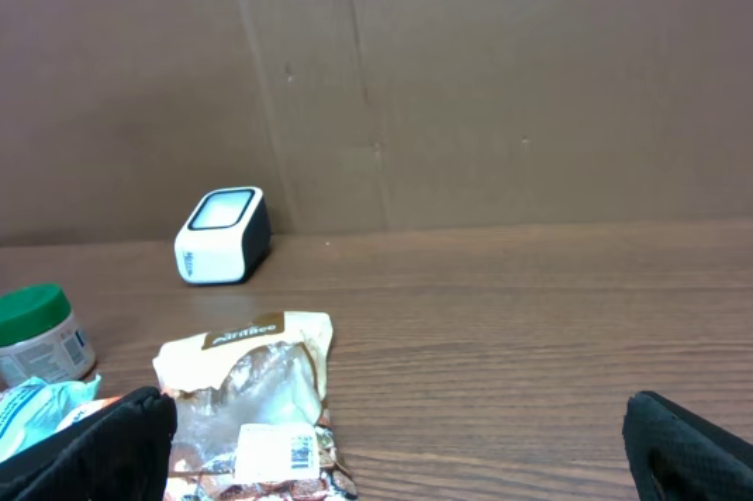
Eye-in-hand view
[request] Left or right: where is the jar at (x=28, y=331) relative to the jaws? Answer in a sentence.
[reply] With respect to the fingers, the jar at (x=28, y=331) is located on the left.
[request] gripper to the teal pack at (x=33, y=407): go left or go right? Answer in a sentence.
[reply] Relative to my fingers, the teal pack at (x=33, y=407) is on my left.
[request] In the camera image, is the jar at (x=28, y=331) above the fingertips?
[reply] Yes.
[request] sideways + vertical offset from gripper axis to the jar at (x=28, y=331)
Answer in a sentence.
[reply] Aligning the claw with the jar at (x=28, y=331) in the gripper frame takes 12.7 inches left and 6.1 inches down.
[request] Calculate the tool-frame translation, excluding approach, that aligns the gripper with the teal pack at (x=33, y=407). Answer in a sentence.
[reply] Aligning the claw with the teal pack at (x=33, y=407) in the tool frame takes 11.3 inches left and 7.2 inches down.
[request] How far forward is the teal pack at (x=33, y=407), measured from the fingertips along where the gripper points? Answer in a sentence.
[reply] To be level with the teal pack at (x=33, y=407), the gripper must still advance 7.4 inches.
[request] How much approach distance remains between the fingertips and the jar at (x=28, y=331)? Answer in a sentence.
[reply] Along where the gripper points, the separation between its tips and the jar at (x=28, y=331) is 9.6 inches.
